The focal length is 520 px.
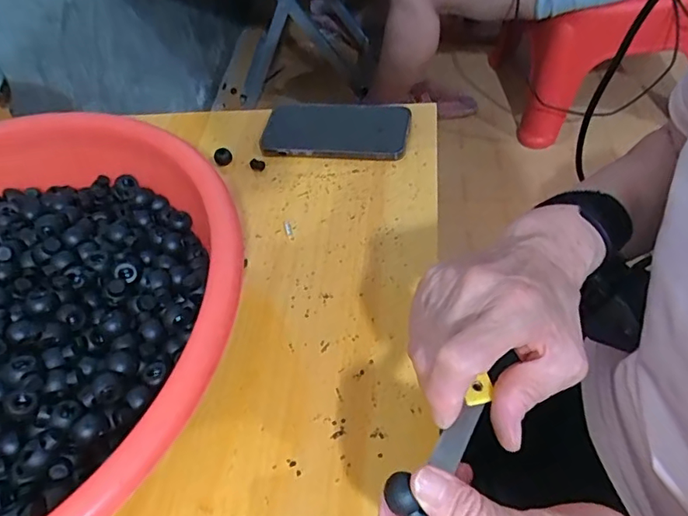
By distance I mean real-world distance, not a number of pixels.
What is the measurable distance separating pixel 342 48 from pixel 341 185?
93.0 cm

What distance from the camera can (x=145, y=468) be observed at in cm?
23.7

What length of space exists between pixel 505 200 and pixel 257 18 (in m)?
0.790

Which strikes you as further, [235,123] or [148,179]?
[235,123]

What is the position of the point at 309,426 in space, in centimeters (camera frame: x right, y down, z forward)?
(-2.3, 11.2, 34.2)

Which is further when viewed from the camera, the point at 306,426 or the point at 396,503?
the point at 306,426

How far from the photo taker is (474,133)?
1.148 meters

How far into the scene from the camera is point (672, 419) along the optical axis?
0.794 feet

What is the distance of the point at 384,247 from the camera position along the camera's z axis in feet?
1.391

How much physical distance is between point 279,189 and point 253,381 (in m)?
0.190

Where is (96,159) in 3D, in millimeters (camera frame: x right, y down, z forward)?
(-193, -77, 402)

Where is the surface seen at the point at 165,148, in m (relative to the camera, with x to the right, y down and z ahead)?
(-0.129, -0.080, 0.375)

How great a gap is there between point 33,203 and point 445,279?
1.027 ft

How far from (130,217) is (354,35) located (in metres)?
1.054

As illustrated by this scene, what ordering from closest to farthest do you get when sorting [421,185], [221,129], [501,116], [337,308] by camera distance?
[337,308] → [421,185] → [221,129] → [501,116]

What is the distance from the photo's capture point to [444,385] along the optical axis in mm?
219

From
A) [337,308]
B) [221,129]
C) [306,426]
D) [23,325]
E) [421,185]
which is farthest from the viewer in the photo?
[221,129]

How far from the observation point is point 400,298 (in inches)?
15.50

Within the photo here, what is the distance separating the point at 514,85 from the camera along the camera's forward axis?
3.843 feet

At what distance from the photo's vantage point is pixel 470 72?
1.251 meters

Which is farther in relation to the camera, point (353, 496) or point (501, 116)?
point (501, 116)

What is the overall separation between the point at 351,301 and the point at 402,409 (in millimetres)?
93

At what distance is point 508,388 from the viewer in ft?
0.814
